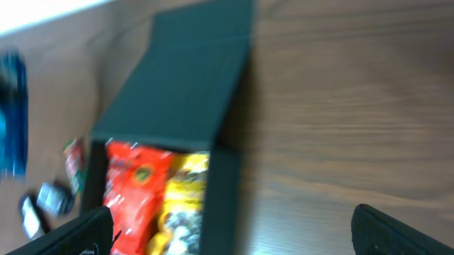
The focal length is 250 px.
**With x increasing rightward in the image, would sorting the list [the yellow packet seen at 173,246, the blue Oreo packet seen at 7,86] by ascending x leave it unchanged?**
no

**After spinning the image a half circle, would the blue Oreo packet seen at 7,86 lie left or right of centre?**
right

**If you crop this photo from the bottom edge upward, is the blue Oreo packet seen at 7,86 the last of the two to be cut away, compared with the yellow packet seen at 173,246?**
yes

